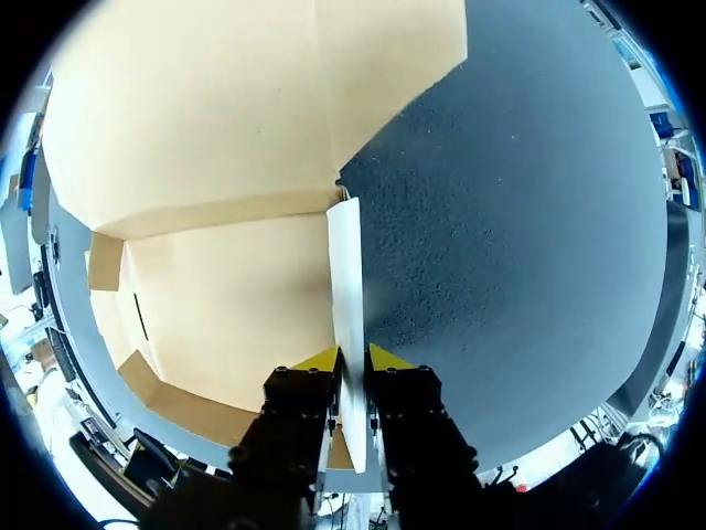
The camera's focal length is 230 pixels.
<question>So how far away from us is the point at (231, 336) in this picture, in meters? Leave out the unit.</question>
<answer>0.128</answer>
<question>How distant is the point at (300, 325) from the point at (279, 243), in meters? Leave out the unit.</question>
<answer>0.046</answer>
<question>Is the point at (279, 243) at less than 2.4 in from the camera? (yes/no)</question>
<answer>no</answer>
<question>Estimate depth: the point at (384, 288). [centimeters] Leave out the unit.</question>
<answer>11.6</answer>
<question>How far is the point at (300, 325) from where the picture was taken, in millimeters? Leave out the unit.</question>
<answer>123</answer>
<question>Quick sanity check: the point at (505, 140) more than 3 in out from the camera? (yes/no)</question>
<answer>yes</answer>
